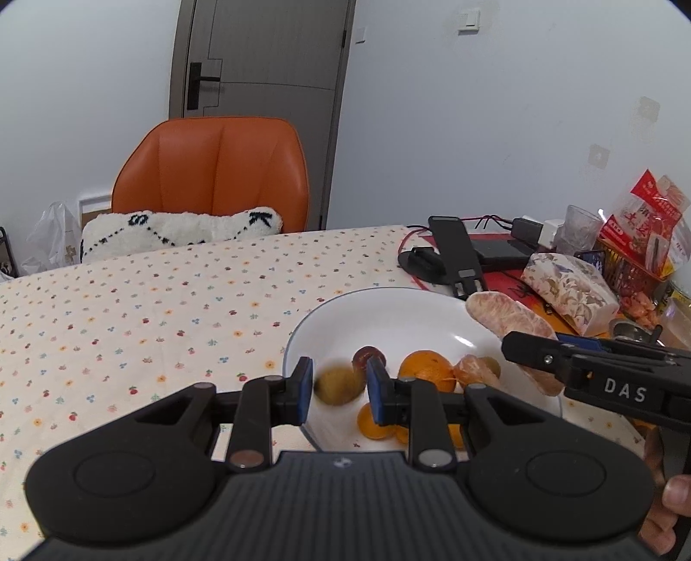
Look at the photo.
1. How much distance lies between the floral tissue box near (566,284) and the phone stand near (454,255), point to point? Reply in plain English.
Straight-line distance, the floral tissue box near (566,284) to the phone stand near (454,255): 6.5 inches.
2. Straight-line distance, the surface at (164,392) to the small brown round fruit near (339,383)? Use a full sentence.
The distance separating the surface at (164,392) and the small brown round fruit near (339,383) is roughly 5.8 inches.
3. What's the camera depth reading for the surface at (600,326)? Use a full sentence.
The estimated depth of the surface at (600,326) from the camera is 12.7 inches.
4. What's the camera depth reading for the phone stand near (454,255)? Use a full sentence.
The range from the camera to the phone stand near (454,255) is 15.0 inches.
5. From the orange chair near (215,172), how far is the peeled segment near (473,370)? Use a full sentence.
Between the orange chair near (215,172) and the peeled segment near (473,370), the distance is 28.0 inches.
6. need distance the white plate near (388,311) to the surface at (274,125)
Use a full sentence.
From the white plate near (388,311) to the surface at (274,125) it is 22.7 inches.
